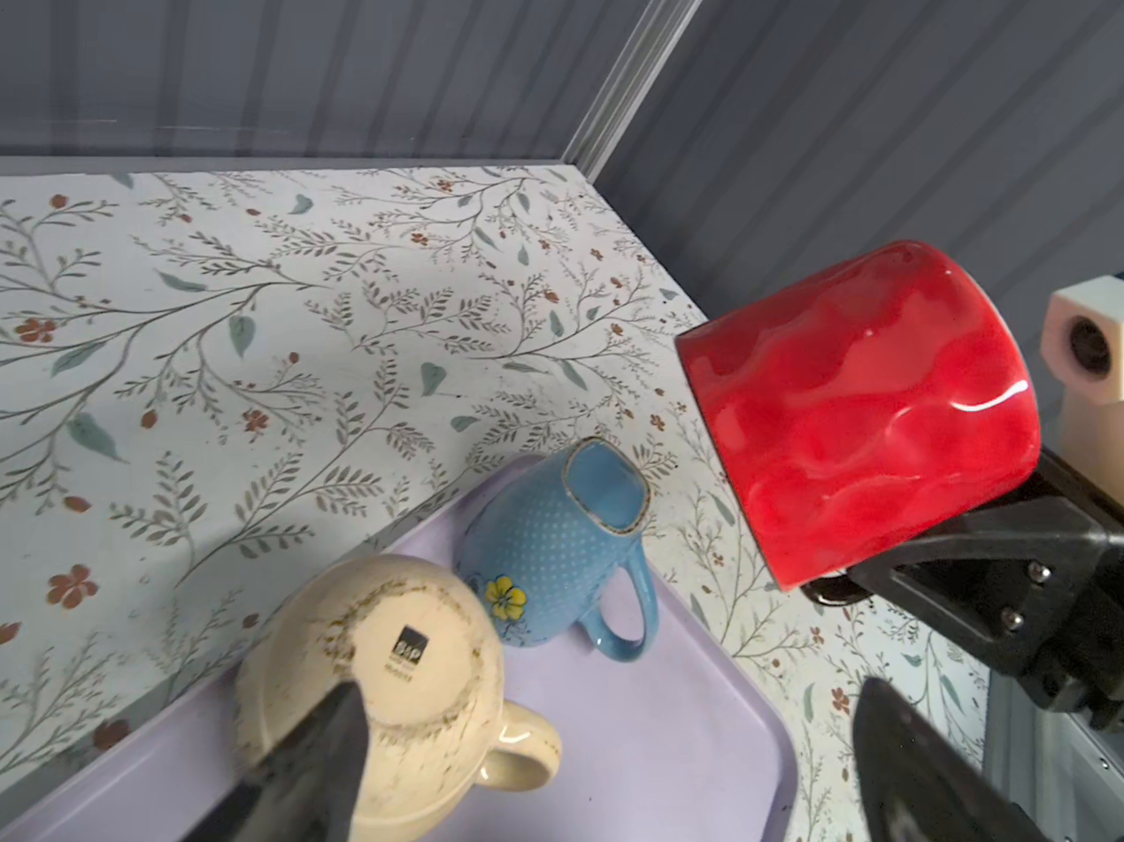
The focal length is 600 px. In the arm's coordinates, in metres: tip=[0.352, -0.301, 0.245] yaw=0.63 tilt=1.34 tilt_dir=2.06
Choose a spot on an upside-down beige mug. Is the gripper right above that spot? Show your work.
Upside-down beige mug: pixel (383, 670)
Where the gripper would land: below the picture
Error right in the picture ≈ -0.011 m
Error up in the picture ≈ 0.056 m
Picture right, in the arm's axes = (cos(yaw), sin(yaw)) = (cos(0.63), sin(0.63)) = (0.808, 0.589)
Picture up, in the arm's axes = (-sin(yaw), cos(yaw)) = (-0.589, 0.808)
Move = error right × picture right + error up × picture up = -0.011 × (0.808, 0.589) + 0.056 × (-0.589, 0.808) = (-0.042, 0.039) m
Target = tip + move = (0.352, -0.301) + (-0.042, 0.039) = (0.310, -0.262) m
Distance to move = √((-0.042)² + 0.039²) = 0.057 m
Lined up (within 0.02 m)? 0.057 ≥ 0.02, so no
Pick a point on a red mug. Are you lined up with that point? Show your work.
Red mug: pixel (861, 423)
Where the gripper would land: below the picture
Error right in the picture ≈ 0.070 m
Error up in the picture ≈ 0.076 m
Picture right, in the arm's axes = (cos(yaw), sin(yaw)) = (cos(0.63), sin(0.63)) = (0.808, 0.589)
Picture up, in the arm's axes = (-sin(yaw), cos(yaw)) = (-0.589, 0.808)
Move = error right × picture right + error up × picture up = 0.070 × (0.808, 0.589) + 0.076 × (-0.589, 0.808) = (0.012, 0.103) m
Target = tip + move = (0.352, -0.301) + (0.012, 0.103) = (0.364, -0.198) m
Distance to move = √(0.012² + 0.103²) = 0.104 m
Lined up (within 0.02 m)? 0.104 ≥ 0.02, so no
